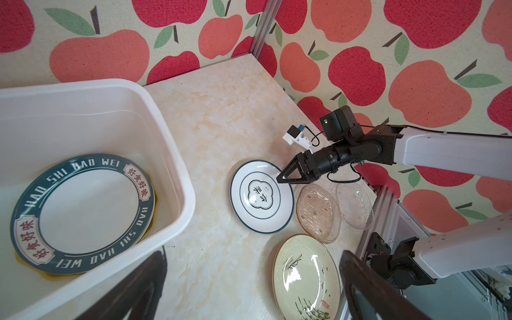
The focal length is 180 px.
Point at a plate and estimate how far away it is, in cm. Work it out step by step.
Position in the image: (262, 199)
Edges: (241, 166), (281, 228)
Size in the image = sqrt((281 - 241)**2 + (228 - 166)**2) = 74 px
True size ~ 18.0 cm
Distance from the camera = focal length * true size / size in the image = 180 * 18.0 / 74 = 43.8 cm
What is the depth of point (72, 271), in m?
0.262
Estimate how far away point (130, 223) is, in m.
0.317
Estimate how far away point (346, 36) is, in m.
0.543
